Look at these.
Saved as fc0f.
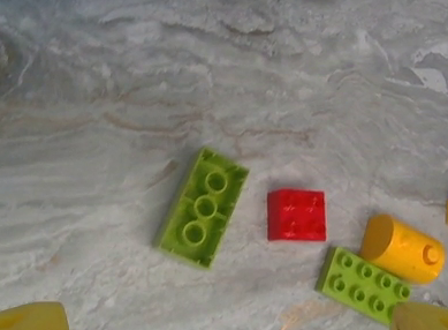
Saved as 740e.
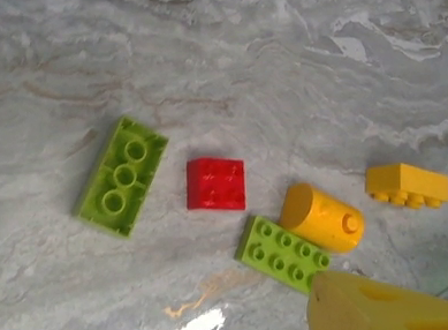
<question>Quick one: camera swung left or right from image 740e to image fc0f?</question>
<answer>Left.</answer>
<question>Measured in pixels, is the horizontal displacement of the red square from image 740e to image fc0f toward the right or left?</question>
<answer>Right.</answer>
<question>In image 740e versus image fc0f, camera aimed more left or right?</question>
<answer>Right.</answer>
